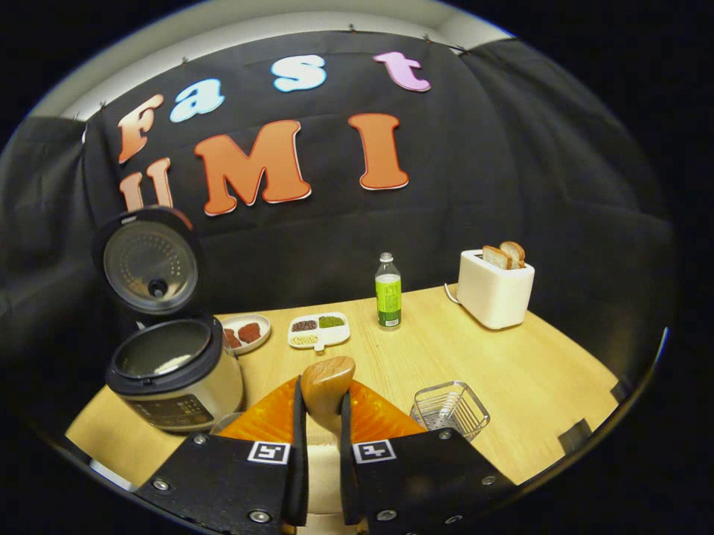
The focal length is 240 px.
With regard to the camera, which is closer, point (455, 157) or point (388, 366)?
point (388, 366)

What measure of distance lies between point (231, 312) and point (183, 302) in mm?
461

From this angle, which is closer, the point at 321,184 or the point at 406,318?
the point at 406,318

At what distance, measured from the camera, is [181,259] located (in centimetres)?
34.7

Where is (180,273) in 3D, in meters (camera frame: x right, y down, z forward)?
(-0.328, 0.010, 0.356)

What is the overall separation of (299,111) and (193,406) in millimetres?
900

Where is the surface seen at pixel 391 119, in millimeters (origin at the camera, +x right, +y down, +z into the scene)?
(142, -569, 658)

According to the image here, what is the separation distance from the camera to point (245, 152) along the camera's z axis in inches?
24.19

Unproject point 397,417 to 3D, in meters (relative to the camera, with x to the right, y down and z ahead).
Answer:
(0.020, 0.072, 0.082)

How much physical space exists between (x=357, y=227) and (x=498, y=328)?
0.540 m

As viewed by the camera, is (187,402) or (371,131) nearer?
(187,402)

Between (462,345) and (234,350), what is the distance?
53.5 centimetres

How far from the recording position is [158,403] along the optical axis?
188 millimetres

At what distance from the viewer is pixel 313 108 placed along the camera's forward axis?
60.7cm

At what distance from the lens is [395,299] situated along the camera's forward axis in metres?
0.556

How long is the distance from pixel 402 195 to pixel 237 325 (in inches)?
28.00

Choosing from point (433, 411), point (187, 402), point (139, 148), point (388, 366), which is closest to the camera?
point (187, 402)

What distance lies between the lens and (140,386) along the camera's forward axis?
0.594ft

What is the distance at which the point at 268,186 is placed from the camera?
66.6 cm

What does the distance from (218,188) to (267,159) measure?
0.639 ft

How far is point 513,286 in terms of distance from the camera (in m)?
0.442

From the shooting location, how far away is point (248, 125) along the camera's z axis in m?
0.585

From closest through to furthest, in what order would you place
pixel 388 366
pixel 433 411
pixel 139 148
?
1. pixel 433 411
2. pixel 388 366
3. pixel 139 148
